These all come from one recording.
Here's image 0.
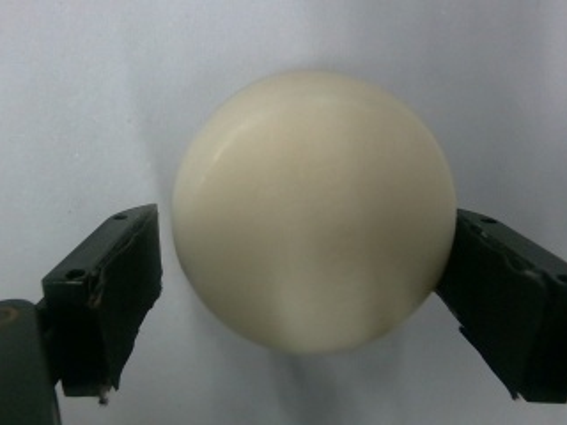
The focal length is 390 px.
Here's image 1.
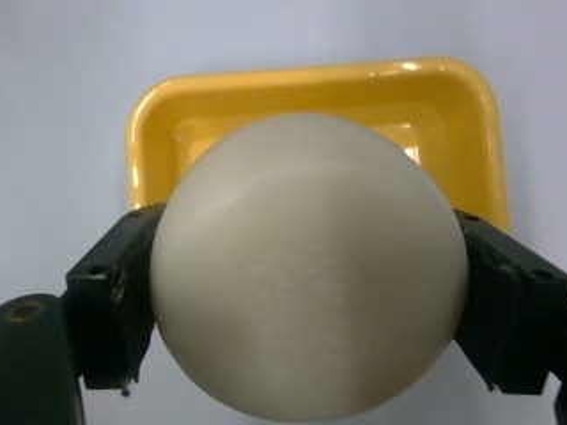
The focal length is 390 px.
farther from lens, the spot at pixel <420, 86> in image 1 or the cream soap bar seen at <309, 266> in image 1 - the spot at pixel <420, 86> in image 1
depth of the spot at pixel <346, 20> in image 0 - 106 mm
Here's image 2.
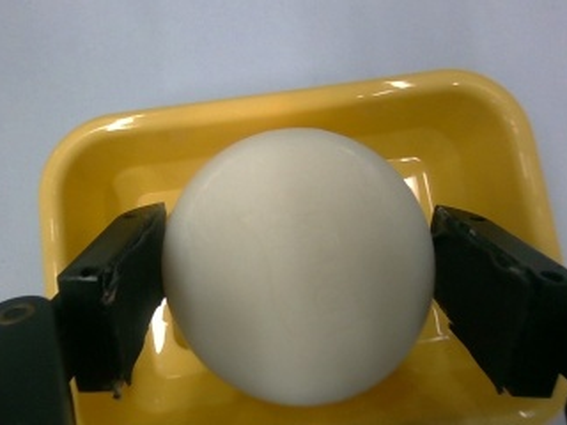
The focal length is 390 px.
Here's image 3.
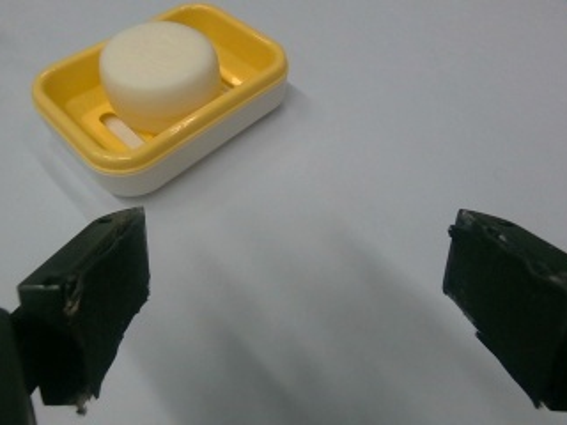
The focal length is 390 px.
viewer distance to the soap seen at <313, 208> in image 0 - 82 mm
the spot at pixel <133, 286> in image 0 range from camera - 75 mm
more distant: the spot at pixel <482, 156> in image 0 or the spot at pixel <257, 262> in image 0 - the spot at pixel <482, 156> in image 0
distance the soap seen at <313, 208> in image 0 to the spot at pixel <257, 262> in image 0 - 17 mm
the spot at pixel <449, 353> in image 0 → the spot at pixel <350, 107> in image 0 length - 106 mm
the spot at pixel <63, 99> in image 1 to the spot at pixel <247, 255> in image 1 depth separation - 96 mm
